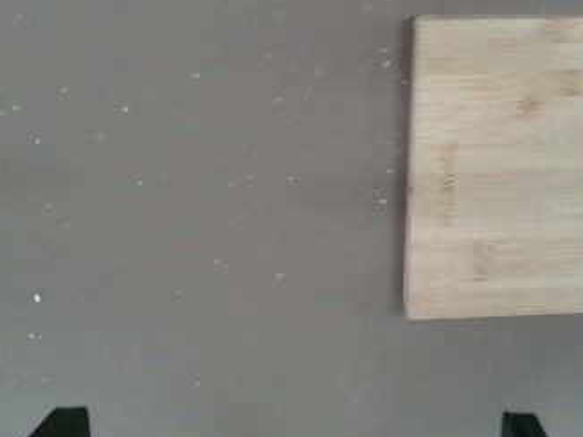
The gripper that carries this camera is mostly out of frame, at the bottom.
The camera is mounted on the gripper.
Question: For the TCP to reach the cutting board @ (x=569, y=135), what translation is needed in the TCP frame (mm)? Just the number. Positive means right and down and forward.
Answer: [172, -49, 341]

